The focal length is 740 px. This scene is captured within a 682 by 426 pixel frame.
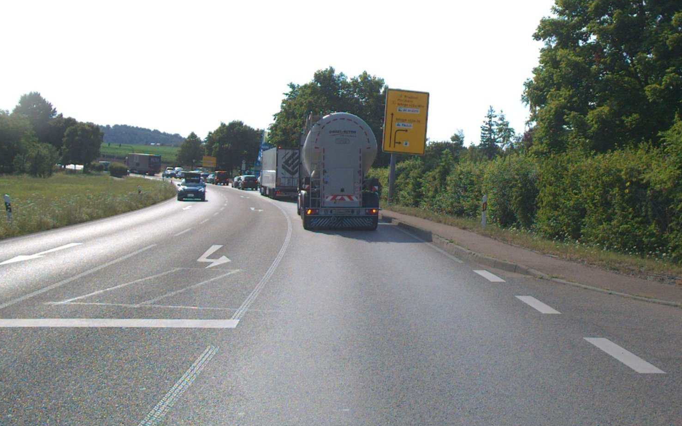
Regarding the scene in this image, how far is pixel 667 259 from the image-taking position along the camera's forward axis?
12.9 m

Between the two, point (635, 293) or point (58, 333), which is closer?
point (58, 333)

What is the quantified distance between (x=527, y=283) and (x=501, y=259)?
221 centimetres

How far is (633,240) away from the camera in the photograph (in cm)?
1459

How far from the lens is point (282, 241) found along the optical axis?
19685 mm

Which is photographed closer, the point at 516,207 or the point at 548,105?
the point at 516,207

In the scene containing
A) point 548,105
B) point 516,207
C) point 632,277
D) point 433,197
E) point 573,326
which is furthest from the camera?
point 433,197

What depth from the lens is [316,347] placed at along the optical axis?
7218mm

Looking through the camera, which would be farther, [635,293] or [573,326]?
[635,293]

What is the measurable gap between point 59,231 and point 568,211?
1513 centimetres

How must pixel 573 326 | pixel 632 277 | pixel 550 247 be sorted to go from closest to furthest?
pixel 573 326 < pixel 632 277 < pixel 550 247

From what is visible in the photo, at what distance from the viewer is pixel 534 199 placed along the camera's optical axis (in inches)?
843

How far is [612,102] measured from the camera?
20.0 metres

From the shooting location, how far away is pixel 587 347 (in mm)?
7260

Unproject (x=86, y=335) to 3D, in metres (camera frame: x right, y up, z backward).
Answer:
(-2.53, -1.16, -7.66)

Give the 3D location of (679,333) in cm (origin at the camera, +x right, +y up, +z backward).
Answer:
(378, -129, -817)

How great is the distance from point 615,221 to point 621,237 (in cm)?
35

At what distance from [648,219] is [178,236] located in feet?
41.7

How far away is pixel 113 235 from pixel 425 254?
9.52 metres

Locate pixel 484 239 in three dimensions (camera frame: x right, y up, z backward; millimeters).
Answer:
(3784, -665, -19441)

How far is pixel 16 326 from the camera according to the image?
823 cm

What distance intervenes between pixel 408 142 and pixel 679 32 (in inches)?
866

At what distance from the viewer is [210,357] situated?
22.2 feet
